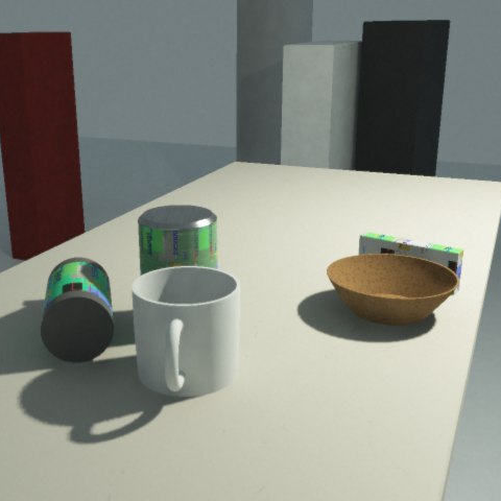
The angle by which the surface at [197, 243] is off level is 90°.
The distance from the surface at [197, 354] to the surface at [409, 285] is 11.8 inches.
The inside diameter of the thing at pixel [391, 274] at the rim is 4.9 inches.
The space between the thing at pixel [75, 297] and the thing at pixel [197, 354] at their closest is 1.0 inches.
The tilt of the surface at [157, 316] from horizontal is 90°.
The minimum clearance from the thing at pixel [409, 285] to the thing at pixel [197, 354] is 5.1 inches.
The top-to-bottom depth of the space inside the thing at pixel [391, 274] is 1.4 inches.
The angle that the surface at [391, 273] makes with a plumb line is 36°.
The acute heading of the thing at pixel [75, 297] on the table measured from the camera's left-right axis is 77°.
